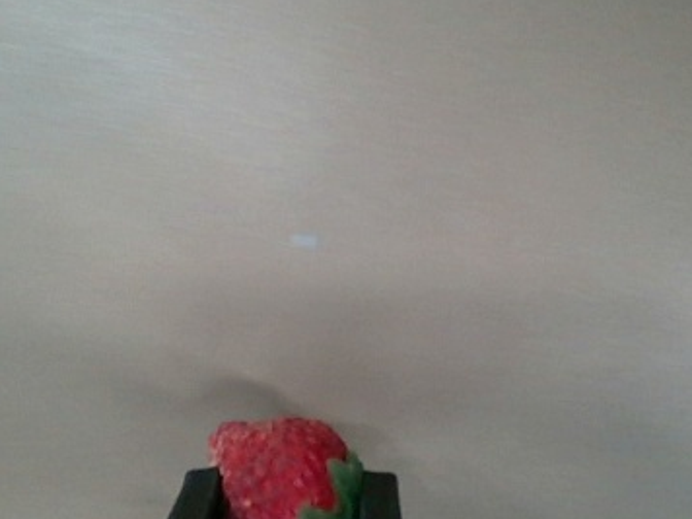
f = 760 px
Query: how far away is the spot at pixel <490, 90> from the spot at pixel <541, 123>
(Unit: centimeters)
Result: 1.4 cm.
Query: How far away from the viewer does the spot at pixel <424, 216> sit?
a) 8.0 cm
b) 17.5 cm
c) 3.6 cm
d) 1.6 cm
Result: b
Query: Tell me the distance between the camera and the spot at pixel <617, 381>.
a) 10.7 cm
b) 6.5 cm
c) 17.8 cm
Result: c
